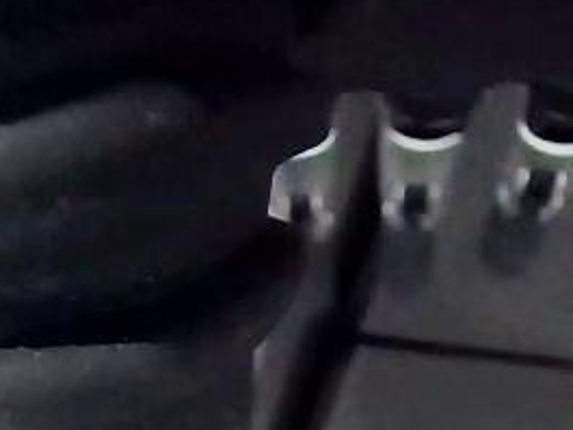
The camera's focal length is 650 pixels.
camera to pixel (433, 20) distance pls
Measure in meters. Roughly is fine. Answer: 0.08 m
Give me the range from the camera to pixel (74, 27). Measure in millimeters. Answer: 53 mm
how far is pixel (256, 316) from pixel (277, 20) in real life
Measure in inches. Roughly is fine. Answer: 1 in
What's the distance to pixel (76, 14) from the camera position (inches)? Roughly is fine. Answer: 2 in
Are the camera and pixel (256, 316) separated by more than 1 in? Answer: Yes
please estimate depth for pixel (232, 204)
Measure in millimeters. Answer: 66 mm
